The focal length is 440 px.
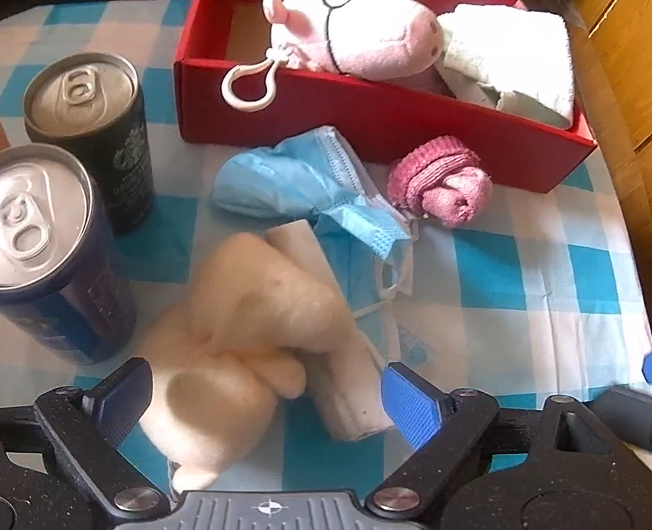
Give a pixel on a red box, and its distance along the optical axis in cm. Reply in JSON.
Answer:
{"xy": [270, 122], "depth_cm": 25.1}

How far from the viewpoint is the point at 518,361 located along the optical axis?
26.3cm

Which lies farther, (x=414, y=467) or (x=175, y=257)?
(x=175, y=257)

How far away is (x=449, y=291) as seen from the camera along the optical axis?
0.269 meters

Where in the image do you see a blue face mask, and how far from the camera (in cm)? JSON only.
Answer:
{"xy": [323, 187], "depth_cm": 24.5}

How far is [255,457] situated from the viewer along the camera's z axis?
204mm

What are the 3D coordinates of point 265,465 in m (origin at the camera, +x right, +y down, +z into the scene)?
(-0.028, 0.100, 0.204)

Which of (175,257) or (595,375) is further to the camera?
(595,375)

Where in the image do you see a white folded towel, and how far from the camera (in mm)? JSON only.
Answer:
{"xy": [512, 52], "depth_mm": 280}

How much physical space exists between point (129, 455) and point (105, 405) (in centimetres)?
11.8

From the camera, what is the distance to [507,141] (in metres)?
0.266

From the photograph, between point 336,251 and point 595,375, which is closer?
point 336,251

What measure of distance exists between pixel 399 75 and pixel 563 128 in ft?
0.493

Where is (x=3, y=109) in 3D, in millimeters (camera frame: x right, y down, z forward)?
(-225, -113, 237)

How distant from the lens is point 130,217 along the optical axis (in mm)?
217

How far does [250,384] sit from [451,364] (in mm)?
143

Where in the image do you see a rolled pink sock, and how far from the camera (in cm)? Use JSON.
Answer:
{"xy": [444, 178], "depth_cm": 25.1}

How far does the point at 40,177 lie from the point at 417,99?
19.7 centimetres

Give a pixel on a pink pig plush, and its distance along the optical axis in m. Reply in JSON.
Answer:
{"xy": [358, 25], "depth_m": 0.198}

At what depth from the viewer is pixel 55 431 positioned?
0.237ft

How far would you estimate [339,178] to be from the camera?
0.253 m

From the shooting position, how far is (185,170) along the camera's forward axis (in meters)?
0.257
